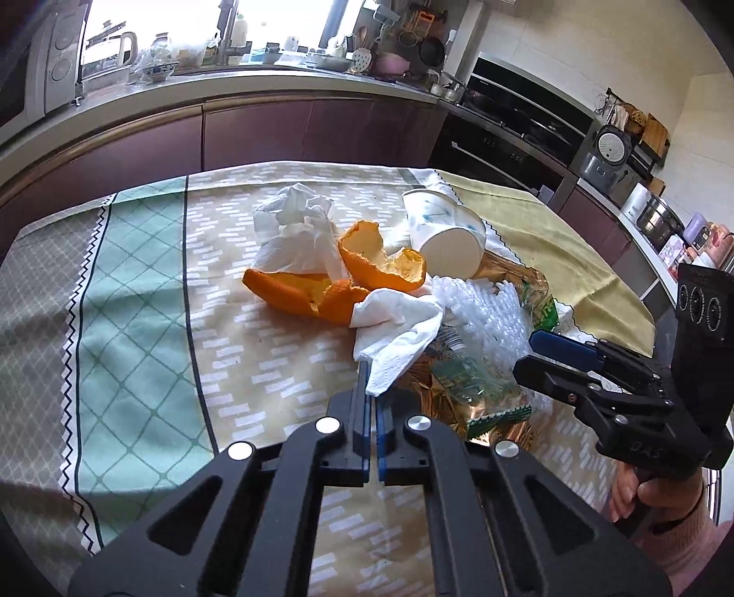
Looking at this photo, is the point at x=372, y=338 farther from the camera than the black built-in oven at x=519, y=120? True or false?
False.
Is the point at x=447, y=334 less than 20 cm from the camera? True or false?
True.
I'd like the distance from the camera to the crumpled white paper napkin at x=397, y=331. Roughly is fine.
13 cm.
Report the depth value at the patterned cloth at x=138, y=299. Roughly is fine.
14 cm.
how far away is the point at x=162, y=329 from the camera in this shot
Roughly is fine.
13 cm.
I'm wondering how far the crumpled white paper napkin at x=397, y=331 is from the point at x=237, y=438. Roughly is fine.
9 cm.
